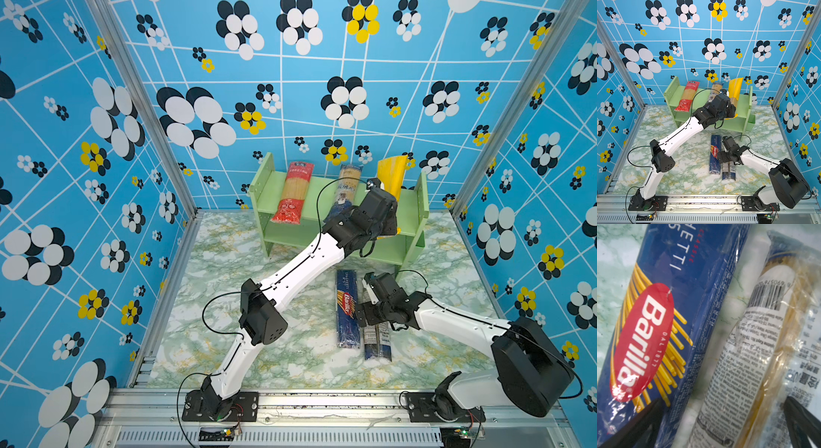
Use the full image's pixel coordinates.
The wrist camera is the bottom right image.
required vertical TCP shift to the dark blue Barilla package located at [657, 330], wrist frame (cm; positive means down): -5.0
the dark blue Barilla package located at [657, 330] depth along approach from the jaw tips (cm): 1.8
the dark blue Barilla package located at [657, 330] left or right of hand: left
